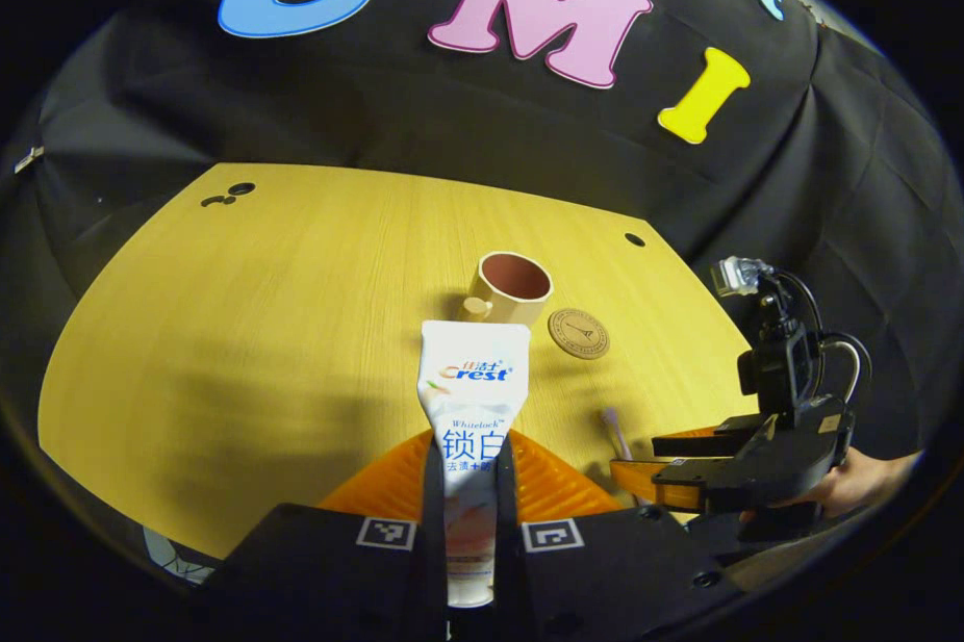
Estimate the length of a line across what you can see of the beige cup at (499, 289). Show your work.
Real size: about 7.0 cm
Opposite edges: (473, 280), (543, 306)
Size in the image = sqrt((543 - 473)^2 + (306 - 280)^2) = 75 px
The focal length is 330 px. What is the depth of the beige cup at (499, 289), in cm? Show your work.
Distance = focal length * real size / size in the image = 330 * 7.0 / 75 = 30.8 cm
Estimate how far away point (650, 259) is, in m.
0.648
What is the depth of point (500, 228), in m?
0.569
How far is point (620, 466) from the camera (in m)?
0.237
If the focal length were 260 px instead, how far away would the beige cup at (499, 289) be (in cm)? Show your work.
Distance = focal length * real size / size in the image = 260 * 7.0 / 75 = 24.3 cm
